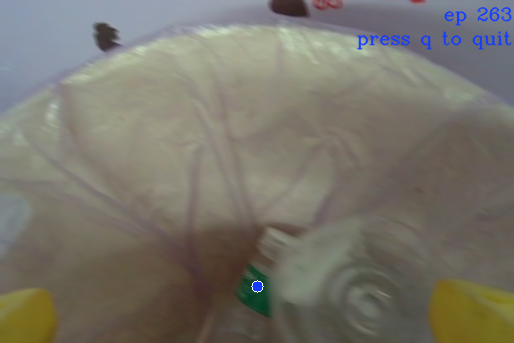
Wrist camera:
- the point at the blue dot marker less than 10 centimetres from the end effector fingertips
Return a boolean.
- False
